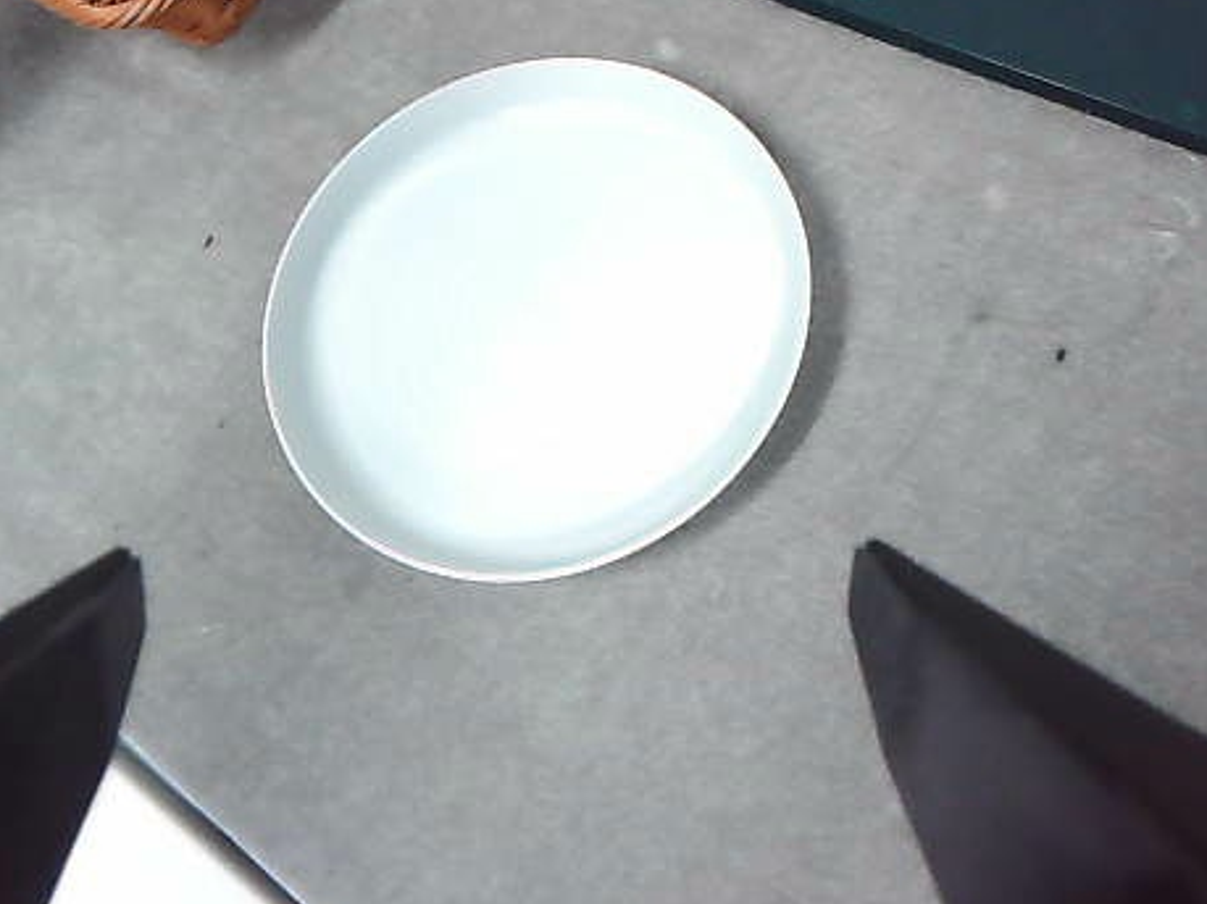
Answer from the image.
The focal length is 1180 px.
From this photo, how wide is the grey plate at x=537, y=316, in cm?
roughly 18.5cm
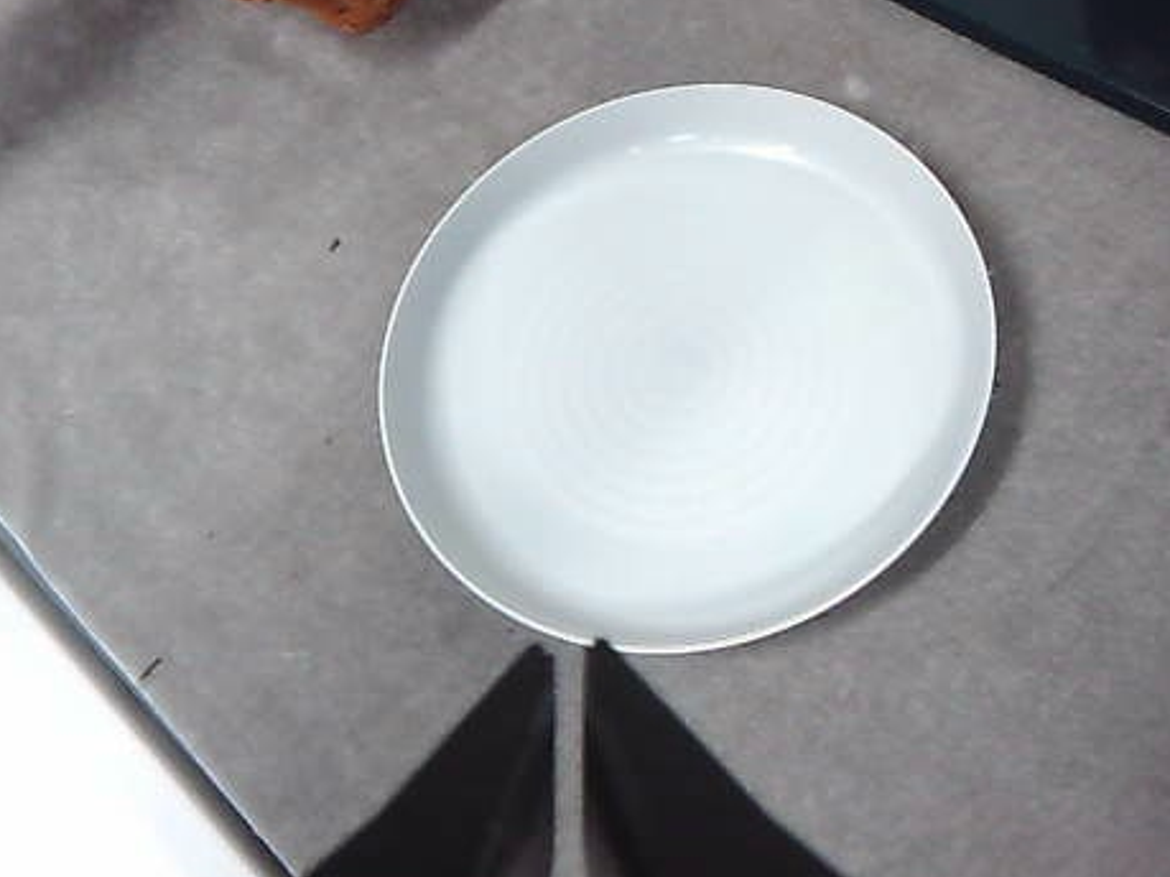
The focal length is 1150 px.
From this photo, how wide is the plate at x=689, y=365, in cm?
roughly 18.4cm
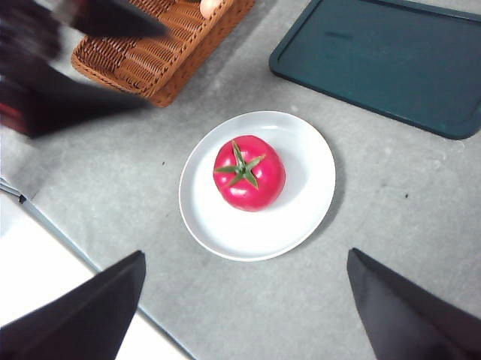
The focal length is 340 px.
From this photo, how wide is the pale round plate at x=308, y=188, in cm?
roughly 18.4cm
